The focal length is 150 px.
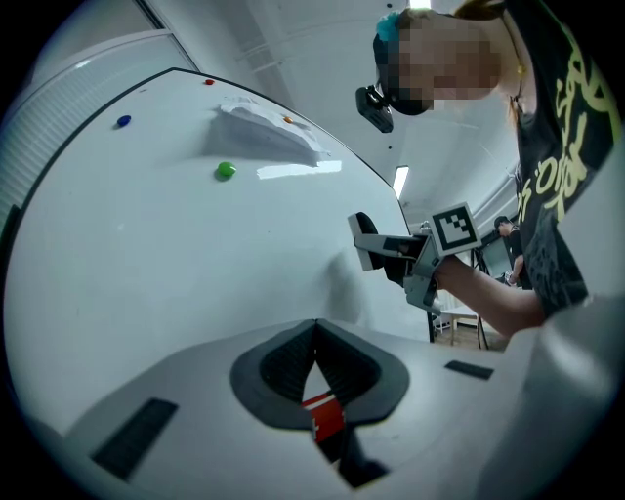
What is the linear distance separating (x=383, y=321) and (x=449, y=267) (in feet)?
0.672

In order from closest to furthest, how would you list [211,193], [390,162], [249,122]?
[211,193]
[249,122]
[390,162]

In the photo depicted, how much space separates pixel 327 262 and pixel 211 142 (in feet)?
1.033

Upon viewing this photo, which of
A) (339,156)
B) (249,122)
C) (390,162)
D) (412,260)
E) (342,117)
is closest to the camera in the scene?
(412,260)

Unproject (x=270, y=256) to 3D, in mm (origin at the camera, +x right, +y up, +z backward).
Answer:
(-63, -11, -207)

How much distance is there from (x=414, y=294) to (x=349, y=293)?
0.117 meters

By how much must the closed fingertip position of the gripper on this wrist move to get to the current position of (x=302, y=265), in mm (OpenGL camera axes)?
(-26, 27, -124)

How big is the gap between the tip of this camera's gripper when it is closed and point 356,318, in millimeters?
192

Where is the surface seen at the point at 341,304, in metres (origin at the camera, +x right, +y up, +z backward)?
(0.050, -0.100, -0.255)

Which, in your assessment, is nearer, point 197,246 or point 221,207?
point 197,246

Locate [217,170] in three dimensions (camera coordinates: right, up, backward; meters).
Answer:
(-0.156, 0.127, -0.197)

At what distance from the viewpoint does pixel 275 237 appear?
0.732 feet

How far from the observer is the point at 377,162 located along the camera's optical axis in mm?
2624

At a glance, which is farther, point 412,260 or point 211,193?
point 412,260

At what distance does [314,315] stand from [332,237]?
15.7cm

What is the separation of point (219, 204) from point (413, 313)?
0.621m

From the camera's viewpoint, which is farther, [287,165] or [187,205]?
[287,165]

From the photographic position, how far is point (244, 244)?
190 millimetres

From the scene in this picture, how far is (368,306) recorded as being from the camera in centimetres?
29.9

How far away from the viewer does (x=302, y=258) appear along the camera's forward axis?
239 millimetres

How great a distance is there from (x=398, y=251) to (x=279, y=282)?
188 millimetres

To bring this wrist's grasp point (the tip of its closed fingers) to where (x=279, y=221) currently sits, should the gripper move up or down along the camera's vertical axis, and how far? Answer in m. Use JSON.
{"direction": "up", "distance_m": 0.099}

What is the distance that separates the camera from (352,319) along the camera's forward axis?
0.840ft

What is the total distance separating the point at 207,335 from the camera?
0.128 meters

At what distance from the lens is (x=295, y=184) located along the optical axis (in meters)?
0.294

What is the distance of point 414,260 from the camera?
207 mm

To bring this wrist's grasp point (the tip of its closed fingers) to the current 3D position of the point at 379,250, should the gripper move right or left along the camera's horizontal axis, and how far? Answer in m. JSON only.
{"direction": "right", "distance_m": 0.101}
